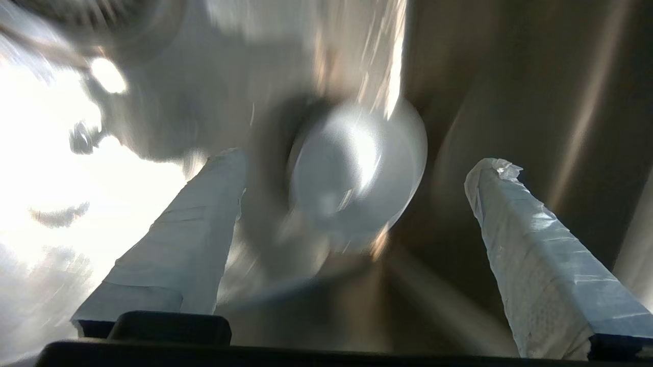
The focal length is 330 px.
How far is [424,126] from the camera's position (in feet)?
0.993

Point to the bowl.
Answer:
[357, 168]

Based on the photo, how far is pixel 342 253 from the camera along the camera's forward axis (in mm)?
343

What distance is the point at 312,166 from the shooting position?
0.286 m

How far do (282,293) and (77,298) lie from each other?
166 millimetres

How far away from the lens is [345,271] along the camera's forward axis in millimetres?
350

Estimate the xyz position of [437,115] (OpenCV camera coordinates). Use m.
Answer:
(0.097, -0.062, 0.294)

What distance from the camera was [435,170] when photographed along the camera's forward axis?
12.39 inches

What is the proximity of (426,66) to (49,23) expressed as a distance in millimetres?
267

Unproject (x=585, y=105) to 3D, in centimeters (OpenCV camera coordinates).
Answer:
(16.8, -5.2, 21.3)

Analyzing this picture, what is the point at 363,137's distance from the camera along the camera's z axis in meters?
0.301

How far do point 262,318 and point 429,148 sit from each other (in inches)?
8.84

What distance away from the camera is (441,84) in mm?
283

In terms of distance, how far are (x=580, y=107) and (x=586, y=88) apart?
0.040ft

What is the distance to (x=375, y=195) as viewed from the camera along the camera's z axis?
309mm
